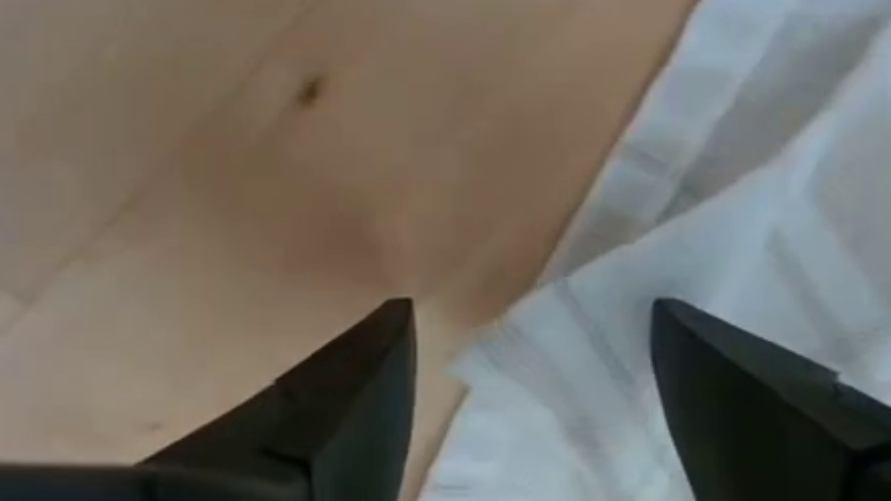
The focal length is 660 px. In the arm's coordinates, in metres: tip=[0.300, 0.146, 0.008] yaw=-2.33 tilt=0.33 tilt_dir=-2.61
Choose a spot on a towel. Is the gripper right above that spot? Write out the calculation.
Towel: at (857, 186)
Going straight down, the gripper lands at: (513, 304)
Offset right in the image: about 0.072 m
Offset up in the image: about 0.016 m
Image right, in the arm's axes = (cos(yaw), sin(yaw)) = (cos(-2.33), sin(-2.33)) = (-0.688, -0.725)
Image up, in the arm's axes = (-sin(yaw), cos(yaw)) = (0.725, -0.688)
Move = offset right * image right + offset up * image up = 0.072 * (-0.688, -0.725) + 0.016 * (0.725, -0.688) = (-0.038, -0.063) m
Target = tip + move = (0.300, 0.146) + (-0.038, -0.063) = (0.262, 0.083) m
Length of the move = sqrt((-0.038)^2 + (-0.063)^2) = 0.074 m
Lined up (within 0.02 m)? 0.074 >= 0.02, so no
